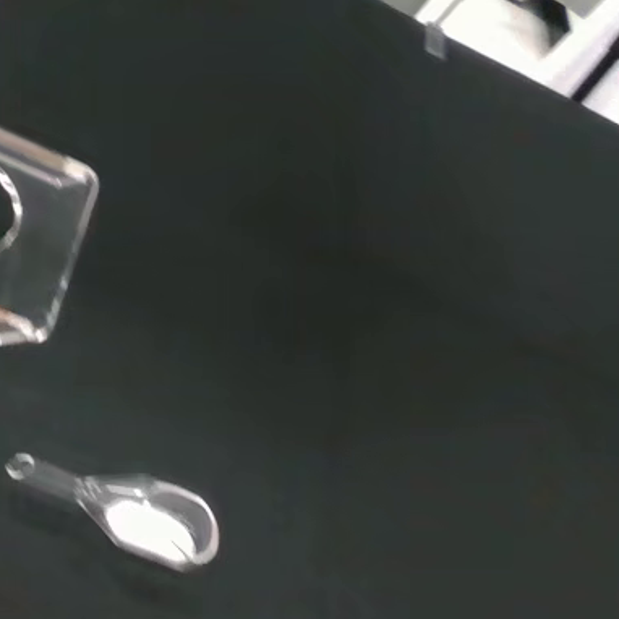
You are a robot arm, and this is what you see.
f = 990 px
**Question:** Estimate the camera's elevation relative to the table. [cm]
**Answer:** It's 42.5 cm up.

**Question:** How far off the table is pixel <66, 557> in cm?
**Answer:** It's 0.0 cm up.

